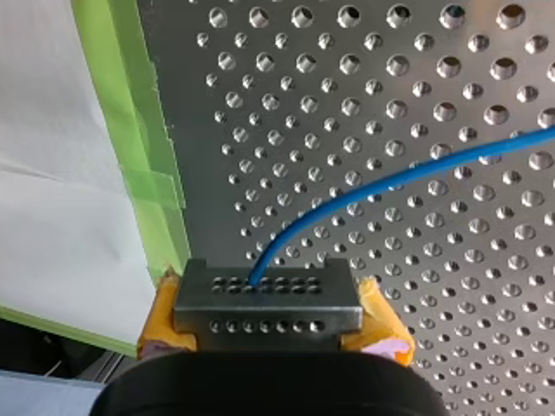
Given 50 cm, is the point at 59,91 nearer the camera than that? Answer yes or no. Yes.
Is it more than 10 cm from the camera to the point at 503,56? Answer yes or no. Yes.
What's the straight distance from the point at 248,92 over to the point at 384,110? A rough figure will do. 7 cm.
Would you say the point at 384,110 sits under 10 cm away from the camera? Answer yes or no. No.
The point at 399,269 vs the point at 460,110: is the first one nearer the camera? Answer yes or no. No.
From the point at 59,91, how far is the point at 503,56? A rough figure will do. 24 cm.
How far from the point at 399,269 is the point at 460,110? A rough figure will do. 11 cm.
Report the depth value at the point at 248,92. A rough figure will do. 26 cm.
